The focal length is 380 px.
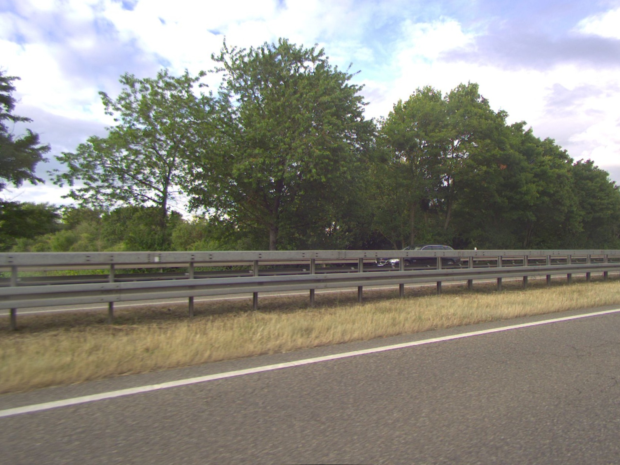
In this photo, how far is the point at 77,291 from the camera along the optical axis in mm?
6298

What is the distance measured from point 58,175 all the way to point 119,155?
2506mm

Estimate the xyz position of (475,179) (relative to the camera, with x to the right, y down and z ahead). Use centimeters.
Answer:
(1103, -335, 2490)

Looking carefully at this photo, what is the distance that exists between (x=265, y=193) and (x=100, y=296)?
15895mm

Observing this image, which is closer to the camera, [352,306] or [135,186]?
[352,306]

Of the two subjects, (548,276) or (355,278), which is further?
(548,276)

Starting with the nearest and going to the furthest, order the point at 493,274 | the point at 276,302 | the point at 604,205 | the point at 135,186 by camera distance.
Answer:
the point at 276,302, the point at 493,274, the point at 135,186, the point at 604,205

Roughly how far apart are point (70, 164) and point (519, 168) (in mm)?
29608

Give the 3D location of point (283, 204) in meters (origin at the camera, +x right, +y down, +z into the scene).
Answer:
(-1.38, -1.45, 20.59)

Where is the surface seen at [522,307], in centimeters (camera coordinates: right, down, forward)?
(430, 146, 749)

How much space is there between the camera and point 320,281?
27.2 ft

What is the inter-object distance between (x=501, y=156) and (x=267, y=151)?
54.1ft

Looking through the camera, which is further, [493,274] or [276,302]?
[493,274]

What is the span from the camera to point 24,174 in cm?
1872

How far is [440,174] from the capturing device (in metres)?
25.9

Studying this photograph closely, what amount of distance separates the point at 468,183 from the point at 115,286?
26937 millimetres

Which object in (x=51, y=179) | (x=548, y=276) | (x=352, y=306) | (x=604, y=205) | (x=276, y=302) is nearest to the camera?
(x=352, y=306)

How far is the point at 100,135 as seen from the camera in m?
17.8

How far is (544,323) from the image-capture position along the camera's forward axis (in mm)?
6314

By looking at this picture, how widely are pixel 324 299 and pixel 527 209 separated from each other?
26.7m

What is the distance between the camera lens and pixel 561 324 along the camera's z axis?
6263 mm

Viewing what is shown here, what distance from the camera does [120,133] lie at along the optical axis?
54.5 feet

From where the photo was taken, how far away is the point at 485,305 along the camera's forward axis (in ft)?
24.8
